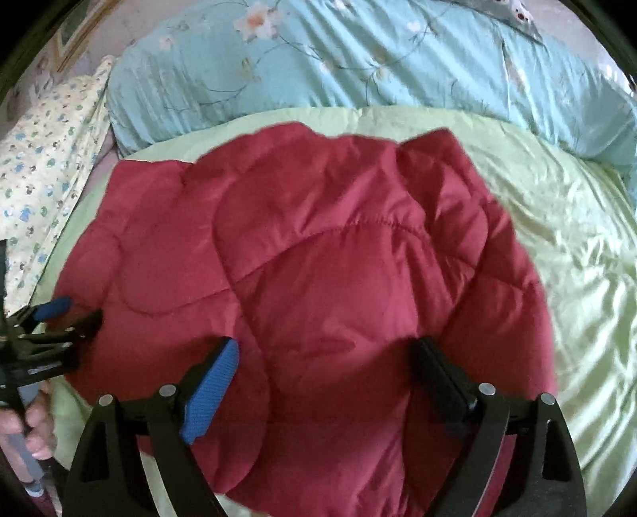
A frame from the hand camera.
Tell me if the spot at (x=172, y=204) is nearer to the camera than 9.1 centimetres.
no
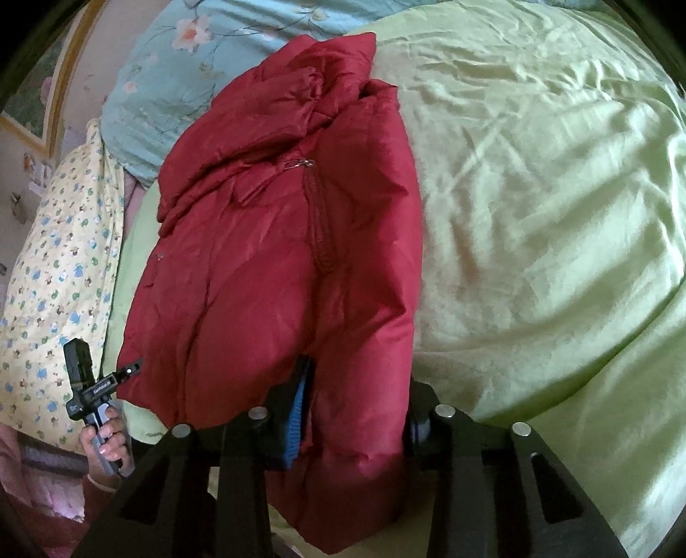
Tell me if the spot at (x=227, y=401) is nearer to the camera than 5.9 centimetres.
no
